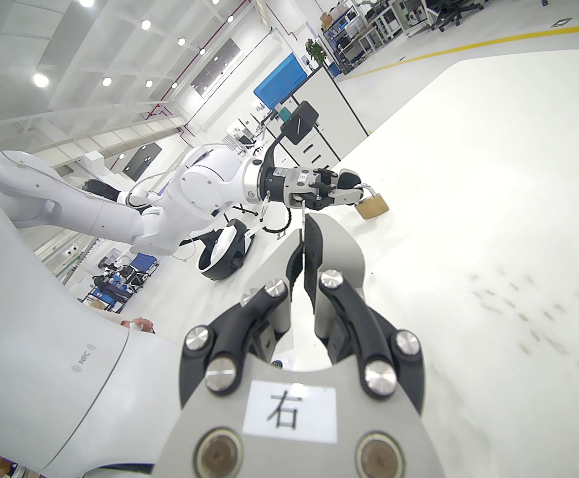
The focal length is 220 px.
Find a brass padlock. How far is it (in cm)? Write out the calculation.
Pixel: (372, 206)
Edges: (356, 209), (378, 193)
Size in pixels = sqrt((378 - 356)^2 + (209 - 193)^2) = 27 px
Physical size ≈ 4.0 cm
Depth = focal length * physical size / size in pixels = 220 * 4.0 / 27 = 32.6 cm
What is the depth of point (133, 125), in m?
4.801
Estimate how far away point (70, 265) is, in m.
3.929
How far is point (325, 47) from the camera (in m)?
4.426
